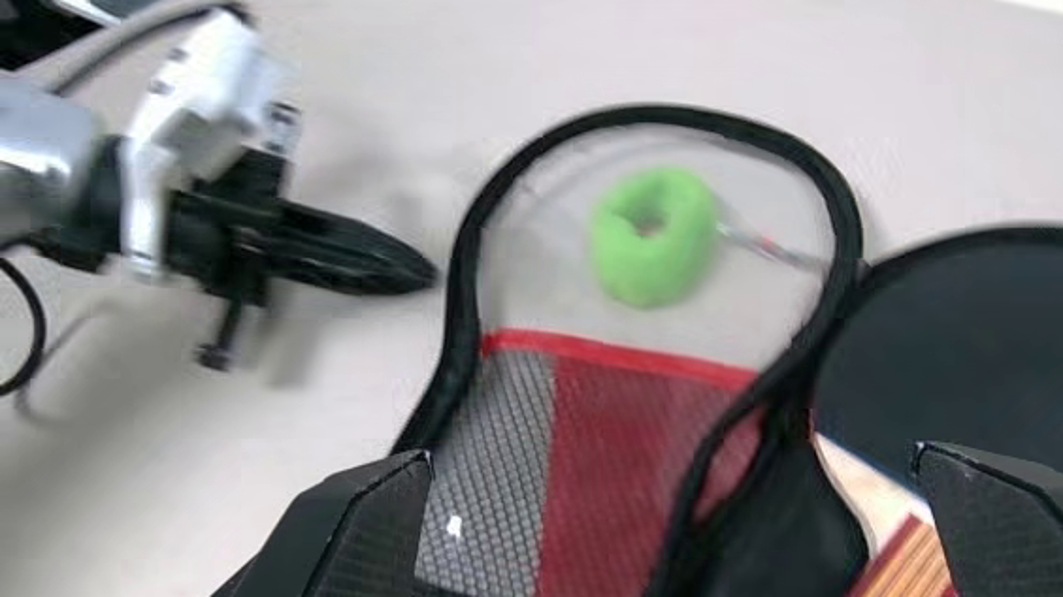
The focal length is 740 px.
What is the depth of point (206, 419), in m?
0.33
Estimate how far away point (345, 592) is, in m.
0.07
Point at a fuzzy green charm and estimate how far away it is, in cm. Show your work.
Position in the image: (654, 221)
Endpoints: (590, 238), (715, 238)
Apparent size = 715 - 590 = 125 px
Physical size ≈ 6.0 cm
Depth = focal length · physical size / apparent size = 740 · 6.0 / 125 = 35.5 cm
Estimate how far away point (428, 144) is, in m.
0.44
